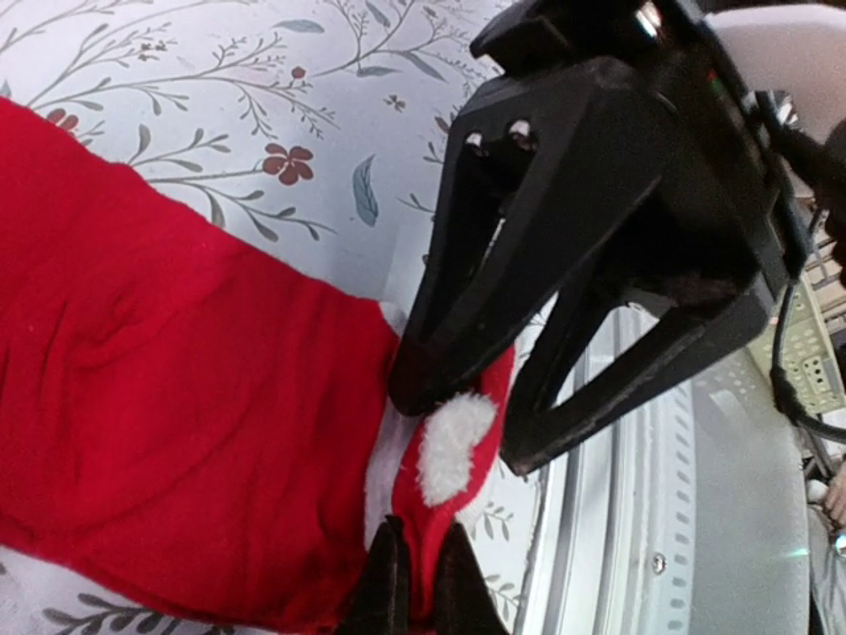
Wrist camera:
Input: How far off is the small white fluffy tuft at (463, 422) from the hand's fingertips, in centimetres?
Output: Roughly 3.4 cm.
